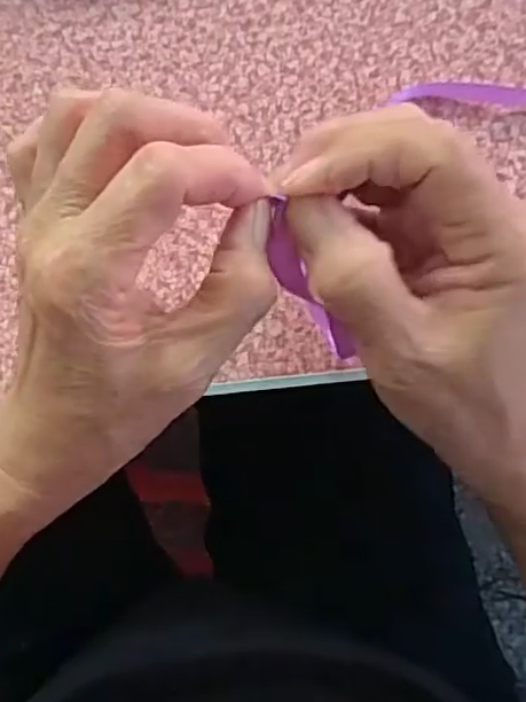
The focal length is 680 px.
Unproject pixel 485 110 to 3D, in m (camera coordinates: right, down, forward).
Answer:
(0.103, -0.116, 0.341)

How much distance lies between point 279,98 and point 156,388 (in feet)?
0.609

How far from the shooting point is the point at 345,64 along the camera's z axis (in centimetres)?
33.6

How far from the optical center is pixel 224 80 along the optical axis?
1.084 feet

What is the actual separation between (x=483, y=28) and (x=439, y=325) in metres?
0.198

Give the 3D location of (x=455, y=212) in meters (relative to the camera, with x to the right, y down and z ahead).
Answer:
(0.055, -0.042, 0.212)

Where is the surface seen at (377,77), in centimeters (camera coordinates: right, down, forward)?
(5.3, -13.4, 33.7)

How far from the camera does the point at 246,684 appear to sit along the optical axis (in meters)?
0.350

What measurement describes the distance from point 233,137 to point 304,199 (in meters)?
0.130

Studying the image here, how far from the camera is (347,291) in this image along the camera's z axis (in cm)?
21.3

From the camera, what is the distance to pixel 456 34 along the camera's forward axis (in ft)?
1.121

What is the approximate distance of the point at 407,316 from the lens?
220 millimetres

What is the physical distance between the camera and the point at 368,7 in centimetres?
33.8

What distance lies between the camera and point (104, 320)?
19.6cm

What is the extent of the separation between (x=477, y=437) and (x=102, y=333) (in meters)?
0.128

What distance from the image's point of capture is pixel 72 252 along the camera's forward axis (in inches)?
7.38
